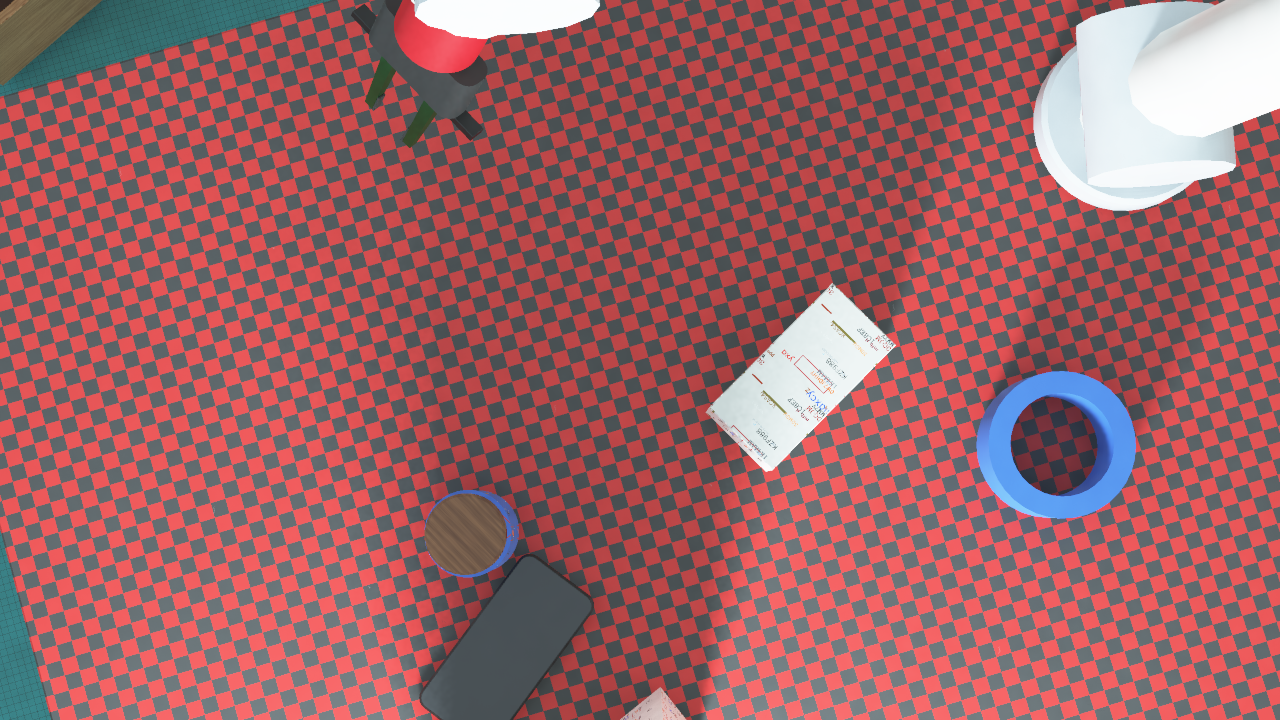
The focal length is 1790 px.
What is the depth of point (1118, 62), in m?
1.25
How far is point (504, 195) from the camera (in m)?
1.38
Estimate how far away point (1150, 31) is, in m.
1.24
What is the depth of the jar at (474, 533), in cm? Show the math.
Physical size ≈ 6.7 cm
Edges: (424, 533), (518, 533)
Size in pixels = 518 − 424 = 94 px
Distance from the camera = focal length × physical size ÷ size in pixels = 1790 × 6.7 ÷ 94 = 127.6 cm
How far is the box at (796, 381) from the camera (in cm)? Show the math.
Physical size ≈ 13.0 cm
Edges: (737, 442), (863, 314)
Size in pixels = √((863 − 737)² + (442 − 314)²) = 180 px
Distance from the camera = focal length × physical size ÷ size in pixels = 1790 × 13.0 ÷ 180 = 129.3 cm
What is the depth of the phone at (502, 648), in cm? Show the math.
Physical size ≈ 6.8 cm
Edges: (470, 624), (542, 678)
Size in pixels = √((542 − 470)² + (678 − 624)²) = 90 px
Distance from the camera = focal length × physical size ÷ size in pixels = 1790 × 6.8 ÷ 90 = 135.2 cm
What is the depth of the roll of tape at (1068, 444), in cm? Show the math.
Physical size ≈ 11.5 cm
Edges: (976, 444), (1135, 444)
Size in pixels = 1135 − 976 = 159 px
Distance from the camera = focal length × physical size ÷ size in pixels = 1790 × 11.5 ÷ 159 = 129.5 cm
